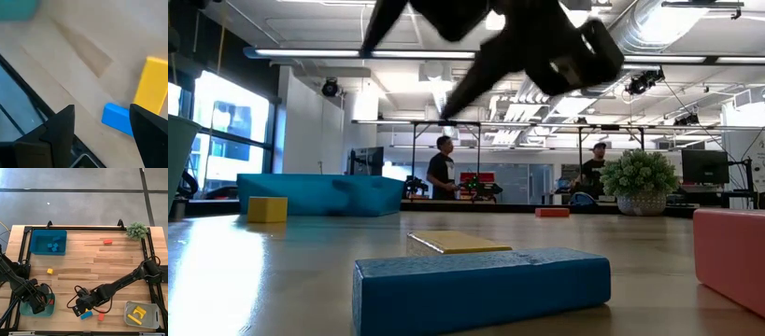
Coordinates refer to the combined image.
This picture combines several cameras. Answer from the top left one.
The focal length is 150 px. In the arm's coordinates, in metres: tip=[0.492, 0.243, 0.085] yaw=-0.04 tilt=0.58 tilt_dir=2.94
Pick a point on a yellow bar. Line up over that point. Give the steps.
Yellow bar: at (155, 84)
Going straight down, the gripper lands at: (136, 85)
Error right in the picture ≈ 0.022 m
Error up in the picture ≈ 0.008 m
Picture right, in the arm's axes = (cos(yaw), sin(yaw)) = (cos(-0.04), sin(-0.04)) = (0.999, -0.040)
Picture up, in the arm's axes = (-sin(yaw), cos(yaw)) = (0.040, 0.999)
Move = error right · picture right + error up · picture up = 0.022 · (0.999, -0.040) + 0.008 · (0.040, 0.999) = (0.022, 0.007) m
Target = tip + move = (0.492, 0.243) + (0.022, 0.007) = (0.514, 0.250) m
Length of the move = √(0.022² + 0.007²) = 0.023 m
Lined up before the move (within 0.02 m)? 0.023 ≥ 0.02, so no
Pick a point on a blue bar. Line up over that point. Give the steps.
Blue bar: at (117, 118)
Going straight down, the gripper lands at: (136, 85)
Error right in the picture ≈ -0.015 m
Error up in the picture ≈ -0.039 m
Picture right, in the arm's axes = (cos(yaw), sin(yaw)) = (cos(-0.04), sin(-0.04)) = (0.999, -0.040)
Picture up, in the arm's axes = (-sin(yaw), cos(yaw)) = (0.040, 0.999)
Move = error right · picture right + error up · picture up = -0.015 · (0.999, -0.040) + (-0.039) · (0.040, 0.999) = (-0.017, -0.038) m
Target = tip + move = (0.492, 0.243) + (-0.017, -0.038) = (0.475, 0.205) m
Length of the move = √((-0.017)² + (-0.038)²) = 0.042 m
Lined up before the move (within 0.02 m)? 0.042 ≥ 0.02, so no
